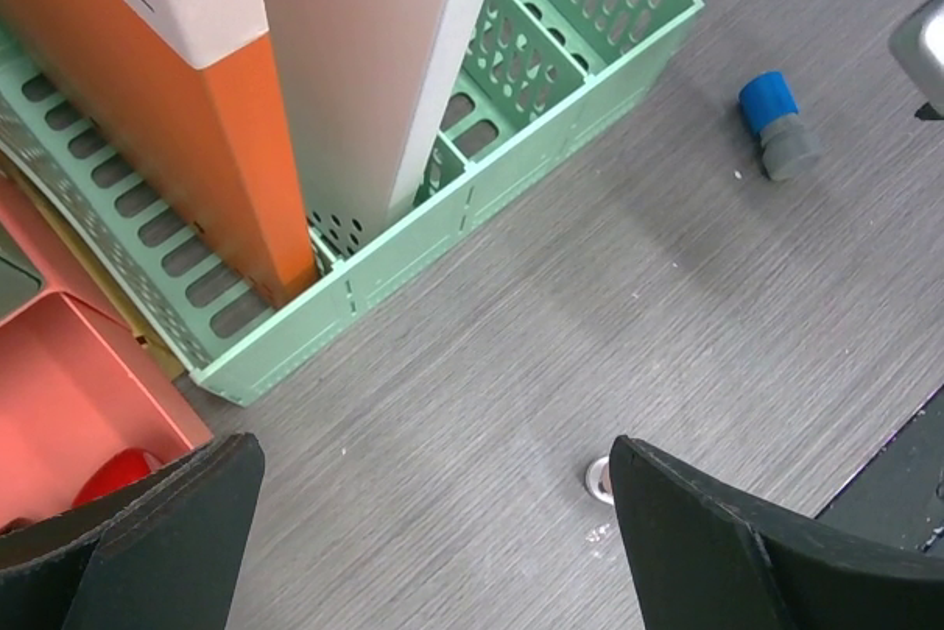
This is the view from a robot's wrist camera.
the grey-capped blue bottle at 790,145 separation from fingertips: 355 millimetres
